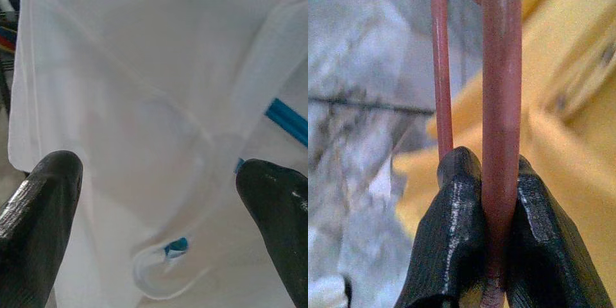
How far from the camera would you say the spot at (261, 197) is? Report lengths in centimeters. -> About 8.9 centimetres.
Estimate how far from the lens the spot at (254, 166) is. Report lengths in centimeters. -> The depth is 9.5 centimetres.
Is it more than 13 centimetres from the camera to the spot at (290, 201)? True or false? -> False.
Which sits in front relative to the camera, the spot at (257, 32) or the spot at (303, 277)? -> Going with the spot at (303, 277).
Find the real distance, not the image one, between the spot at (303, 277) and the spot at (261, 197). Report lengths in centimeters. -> ~2.6 centimetres
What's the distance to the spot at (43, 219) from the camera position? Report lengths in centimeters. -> Approximately 6.4 centimetres.
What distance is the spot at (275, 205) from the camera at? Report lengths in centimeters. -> Estimated at 8.1 centimetres.
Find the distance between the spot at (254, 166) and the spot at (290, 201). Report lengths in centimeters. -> Around 2.4 centimetres.
